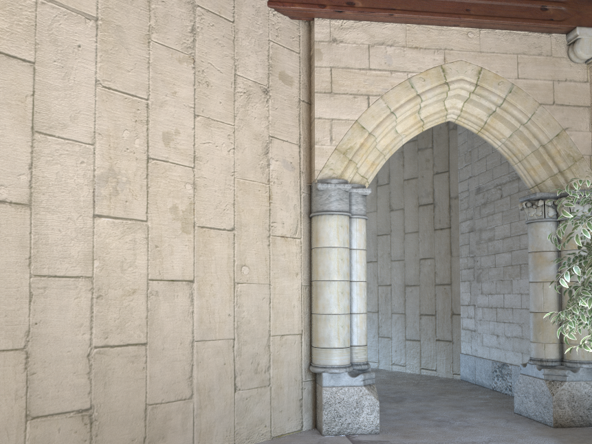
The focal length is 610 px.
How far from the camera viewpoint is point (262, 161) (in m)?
4.12

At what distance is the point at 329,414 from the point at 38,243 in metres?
2.22

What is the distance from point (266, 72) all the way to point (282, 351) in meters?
1.91

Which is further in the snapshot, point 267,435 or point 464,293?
point 464,293

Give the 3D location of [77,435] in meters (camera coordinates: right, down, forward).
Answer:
(-1.07, 1.05, 2.93)

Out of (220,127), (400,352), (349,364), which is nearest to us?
(220,127)

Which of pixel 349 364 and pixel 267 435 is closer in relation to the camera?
pixel 267 435

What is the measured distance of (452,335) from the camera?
7027mm

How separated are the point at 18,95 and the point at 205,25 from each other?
1.35 metres

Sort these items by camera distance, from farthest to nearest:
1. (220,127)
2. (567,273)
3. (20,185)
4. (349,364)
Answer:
(349,364), (220,127), (567,273), (20,185)

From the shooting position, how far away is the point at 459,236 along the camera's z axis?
706 cm

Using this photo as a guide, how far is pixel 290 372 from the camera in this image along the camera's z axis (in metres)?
4.15

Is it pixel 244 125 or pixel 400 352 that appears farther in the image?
pixel 400 352

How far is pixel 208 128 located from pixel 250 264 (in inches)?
35.3

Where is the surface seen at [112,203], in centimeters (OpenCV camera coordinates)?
(-96, -9, 321)

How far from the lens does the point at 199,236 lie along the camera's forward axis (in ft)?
11.9

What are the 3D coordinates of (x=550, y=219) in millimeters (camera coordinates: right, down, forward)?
(1931, -17, 4617)

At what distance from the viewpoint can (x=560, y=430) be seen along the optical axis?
418cm

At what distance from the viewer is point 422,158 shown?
25.0 feet

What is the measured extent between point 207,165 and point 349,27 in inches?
62.7

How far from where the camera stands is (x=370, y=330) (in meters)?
8.13

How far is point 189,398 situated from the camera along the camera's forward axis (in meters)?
3.47

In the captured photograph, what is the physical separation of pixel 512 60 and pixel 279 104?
1812 mm
